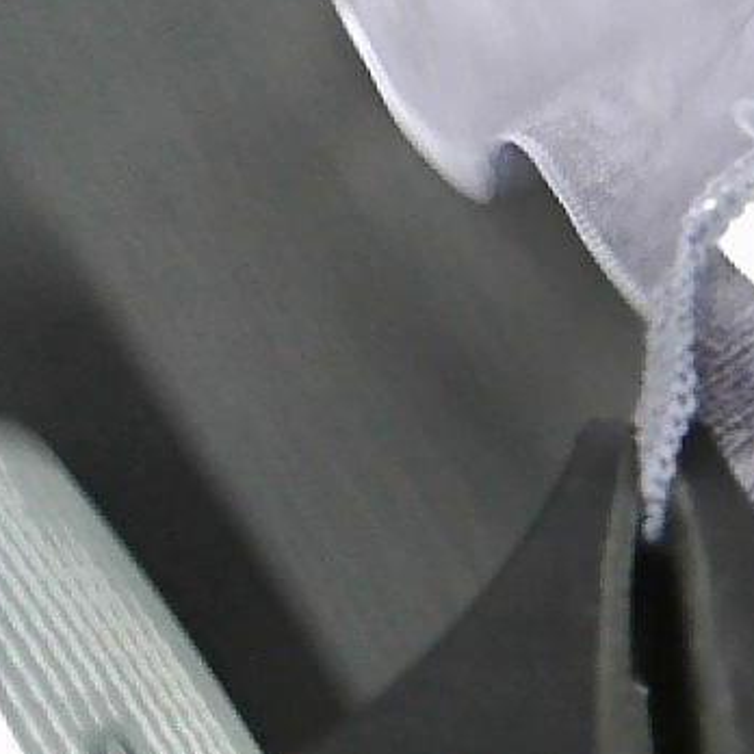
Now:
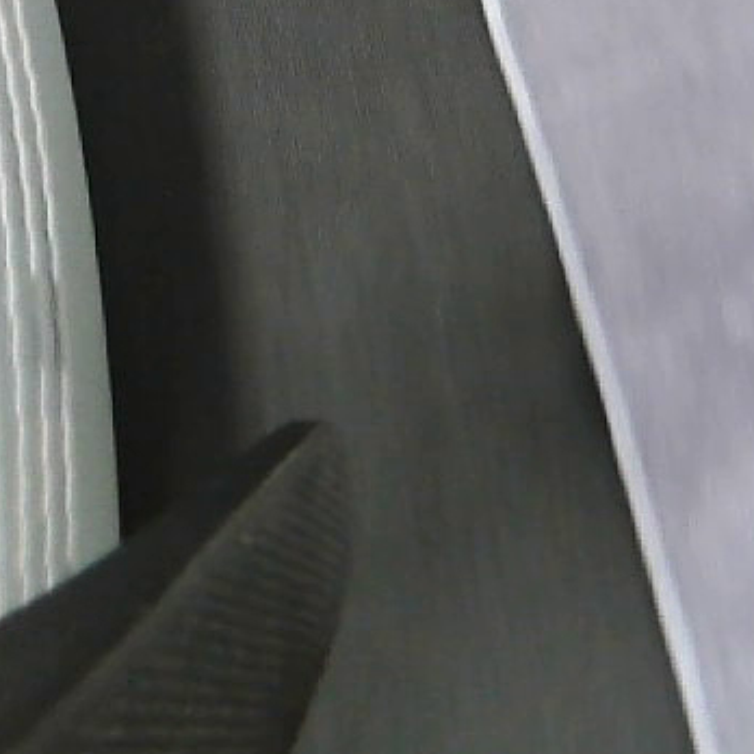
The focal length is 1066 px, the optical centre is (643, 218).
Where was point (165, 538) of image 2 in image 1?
on the gripper
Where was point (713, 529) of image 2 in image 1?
out of view
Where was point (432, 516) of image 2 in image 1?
out of view
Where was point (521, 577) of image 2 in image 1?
out of view
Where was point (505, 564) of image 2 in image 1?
out of view
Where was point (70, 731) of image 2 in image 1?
on the gripper
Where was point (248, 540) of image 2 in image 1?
on the gripper
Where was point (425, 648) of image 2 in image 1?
out of view
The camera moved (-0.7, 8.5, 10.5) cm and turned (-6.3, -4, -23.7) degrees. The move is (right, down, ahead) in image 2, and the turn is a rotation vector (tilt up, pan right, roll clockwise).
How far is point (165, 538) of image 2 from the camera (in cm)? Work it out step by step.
Match in image 1: it moves with the camera, so can't triangulate
Depth by eye ~ 8.9 cm
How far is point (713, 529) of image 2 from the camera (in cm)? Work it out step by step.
Match in image 1: out of view, so can't triangulate
Depth by eye ~ 27.4 cm
